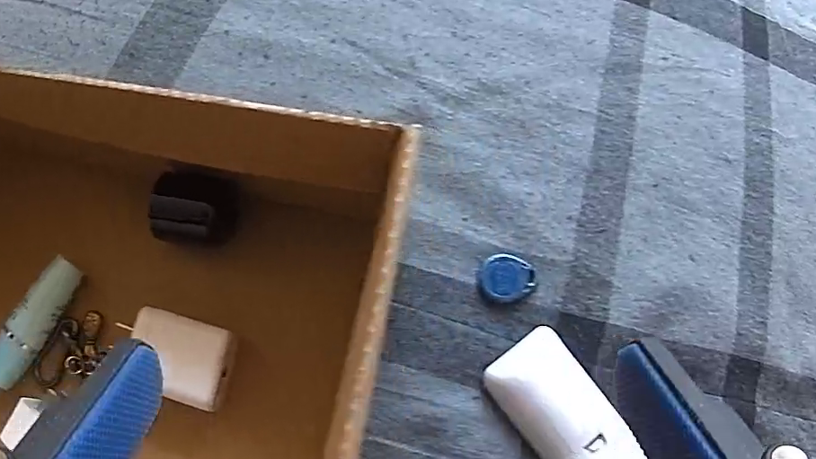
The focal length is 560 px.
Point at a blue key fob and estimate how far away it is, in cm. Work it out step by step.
Location: (506, 280)
Opposite edges: (476, 279), (536, 279)
Apparent span = 536 - 476 = 60 px
Actual span: about 3.4 cm
Distance = focal length * actual span / apparent span = 560 * 3.4 / 60 = 31.7 cm
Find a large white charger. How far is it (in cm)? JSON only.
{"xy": [191, 361], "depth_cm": 24.6}
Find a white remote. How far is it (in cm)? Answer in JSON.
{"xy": [573, 437], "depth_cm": 25.2}
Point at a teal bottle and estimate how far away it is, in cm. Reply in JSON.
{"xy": [34, 325], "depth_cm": 25.3}
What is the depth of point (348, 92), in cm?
34.1
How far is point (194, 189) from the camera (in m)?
0.277
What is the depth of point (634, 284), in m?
0.296
